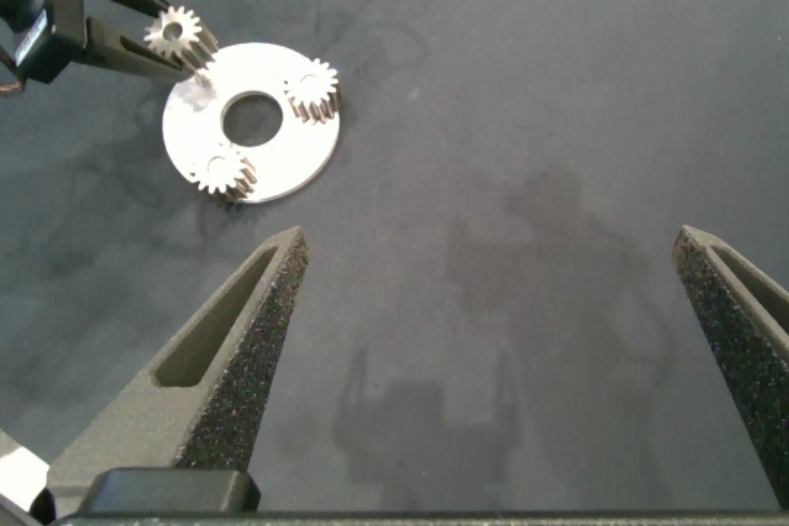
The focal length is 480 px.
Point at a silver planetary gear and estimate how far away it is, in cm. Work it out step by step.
Location: (224, 176)
Edge pixels: (206, 194), (243, 156)
Span in the image = sqrt((243 - 206)^2 + (194 - 156)^2) = 53 px
True span: about 4.0 cm
Distance = focal length * true span / span in the image = 480 * 4.0 / 53 = 36.2 cm
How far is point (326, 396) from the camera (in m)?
0.343
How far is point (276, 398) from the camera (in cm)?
34.1
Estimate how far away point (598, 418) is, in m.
0.350
